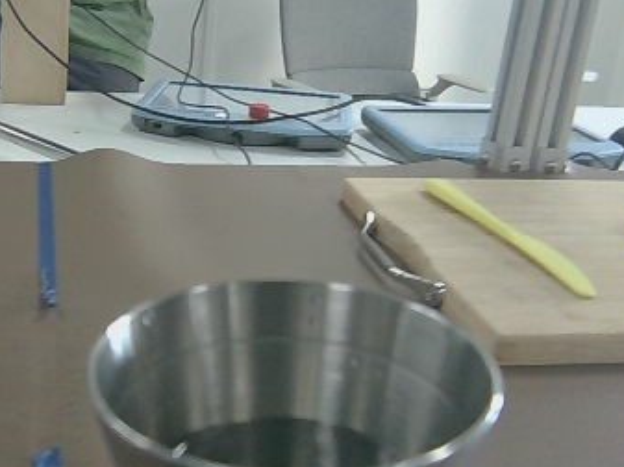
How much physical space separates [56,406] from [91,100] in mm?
979

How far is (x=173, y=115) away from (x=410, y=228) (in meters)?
0.635

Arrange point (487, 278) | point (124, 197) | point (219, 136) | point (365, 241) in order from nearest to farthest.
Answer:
point (487, 278) → point (365, 241) → point (124, 197) → point (219, 136)

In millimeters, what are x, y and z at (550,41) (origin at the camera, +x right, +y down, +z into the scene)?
(188, -152, 702)

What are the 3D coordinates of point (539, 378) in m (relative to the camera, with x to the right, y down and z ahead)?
(0.107, 0.069, 0.432)

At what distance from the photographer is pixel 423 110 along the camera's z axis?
4.237 feet

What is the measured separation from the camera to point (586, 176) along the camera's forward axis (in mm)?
744

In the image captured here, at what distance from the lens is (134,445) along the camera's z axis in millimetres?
188

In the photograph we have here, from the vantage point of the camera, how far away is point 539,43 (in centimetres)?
70.2

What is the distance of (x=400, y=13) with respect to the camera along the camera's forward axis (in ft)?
7.995

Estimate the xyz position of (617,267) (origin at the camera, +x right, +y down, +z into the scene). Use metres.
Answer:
(0.178, 0.019, 0.535)

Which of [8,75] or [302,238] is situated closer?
[302,238]

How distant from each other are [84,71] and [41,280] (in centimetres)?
110.5

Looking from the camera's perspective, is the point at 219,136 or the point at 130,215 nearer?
the point at 130,215

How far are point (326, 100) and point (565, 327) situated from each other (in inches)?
33.88

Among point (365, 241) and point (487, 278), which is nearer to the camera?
point (487, 278)

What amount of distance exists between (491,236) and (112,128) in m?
0.709

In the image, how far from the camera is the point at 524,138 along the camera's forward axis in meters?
0.729

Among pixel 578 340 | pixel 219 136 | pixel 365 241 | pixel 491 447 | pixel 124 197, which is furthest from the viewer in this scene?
pixel 219 136

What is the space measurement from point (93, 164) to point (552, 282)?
34.5cm

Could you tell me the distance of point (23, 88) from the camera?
119.2 centimetres

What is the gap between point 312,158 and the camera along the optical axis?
43.07 inches

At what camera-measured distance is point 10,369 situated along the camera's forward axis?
37.5cm
